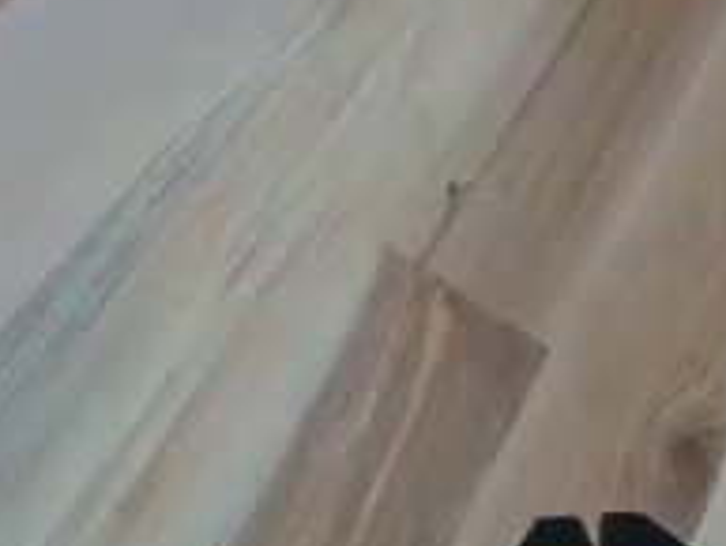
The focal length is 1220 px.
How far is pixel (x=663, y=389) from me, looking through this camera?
Approximately 25.7 centimetres.
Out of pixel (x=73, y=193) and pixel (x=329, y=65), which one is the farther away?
pixel (x=329, y=65)
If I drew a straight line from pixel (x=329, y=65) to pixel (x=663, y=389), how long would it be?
My estimate is 10.3 centimetres.
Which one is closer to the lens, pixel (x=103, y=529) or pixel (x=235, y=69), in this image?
I'd say pixel (x=103, y=529).
